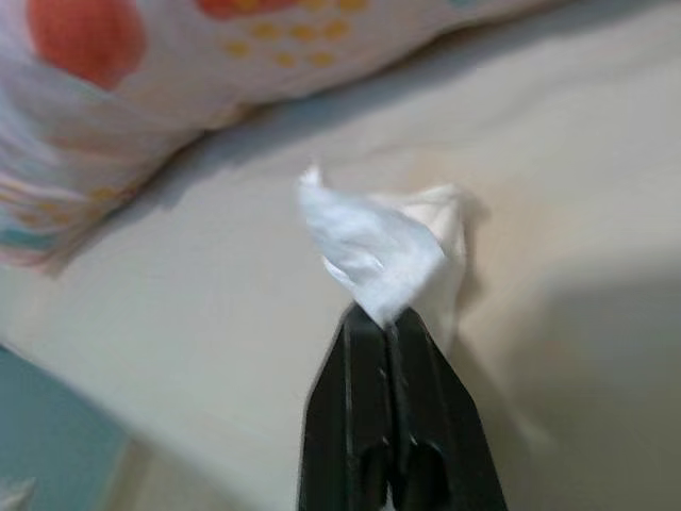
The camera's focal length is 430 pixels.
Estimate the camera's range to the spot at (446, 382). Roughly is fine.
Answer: 7 centimeters
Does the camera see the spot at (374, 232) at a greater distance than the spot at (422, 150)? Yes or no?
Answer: no
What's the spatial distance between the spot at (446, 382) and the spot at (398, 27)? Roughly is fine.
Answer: 16 centimeters
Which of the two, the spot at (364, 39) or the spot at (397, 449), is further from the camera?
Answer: the spot at (364, 39)
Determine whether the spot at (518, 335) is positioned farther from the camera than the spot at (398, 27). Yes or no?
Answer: no
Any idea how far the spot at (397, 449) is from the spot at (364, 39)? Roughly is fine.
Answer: 17 centimeters
